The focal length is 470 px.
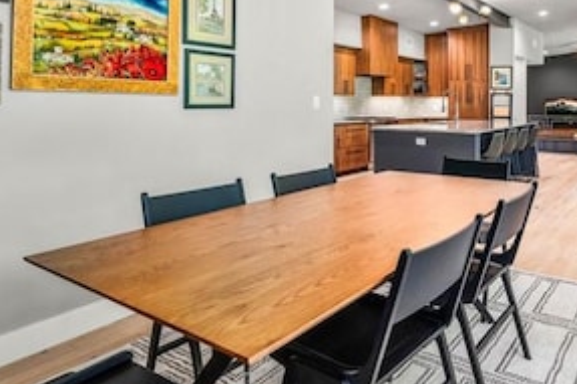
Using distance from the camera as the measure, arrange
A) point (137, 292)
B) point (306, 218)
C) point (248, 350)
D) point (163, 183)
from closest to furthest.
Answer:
point (248, 350)
point (137, 292)
point (306, 218)
point (163, 183)

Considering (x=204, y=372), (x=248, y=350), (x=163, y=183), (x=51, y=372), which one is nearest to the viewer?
(x=248, y=350)

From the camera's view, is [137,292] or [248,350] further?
[137,292]

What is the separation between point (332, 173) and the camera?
2.58 m

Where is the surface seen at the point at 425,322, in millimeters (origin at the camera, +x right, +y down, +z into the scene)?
(469, 423, 1578)

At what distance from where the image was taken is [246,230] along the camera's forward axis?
5.70 ft

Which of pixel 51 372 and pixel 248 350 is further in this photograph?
pixel 51 372

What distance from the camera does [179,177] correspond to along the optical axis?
120 inches

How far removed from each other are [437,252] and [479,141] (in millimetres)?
3837

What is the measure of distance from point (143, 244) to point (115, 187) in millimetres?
1219

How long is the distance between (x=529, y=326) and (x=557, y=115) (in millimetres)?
9475

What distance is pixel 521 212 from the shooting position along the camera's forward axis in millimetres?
1676

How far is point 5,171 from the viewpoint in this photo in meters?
2.42

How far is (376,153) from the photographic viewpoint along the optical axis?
559 centimetres

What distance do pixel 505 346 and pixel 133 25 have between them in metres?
2.52

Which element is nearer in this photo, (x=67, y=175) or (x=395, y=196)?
(x=395, y=196)

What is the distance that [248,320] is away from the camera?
1.06 m

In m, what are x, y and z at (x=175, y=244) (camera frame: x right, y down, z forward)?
(-0.32, 0.14, 1.62)

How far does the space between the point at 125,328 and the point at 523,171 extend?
5184 mm

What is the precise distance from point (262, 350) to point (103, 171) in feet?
6.66

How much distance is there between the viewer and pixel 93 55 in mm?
2585

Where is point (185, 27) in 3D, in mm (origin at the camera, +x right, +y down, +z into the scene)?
(-587, -1015, 2898)

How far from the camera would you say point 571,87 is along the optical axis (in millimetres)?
10687
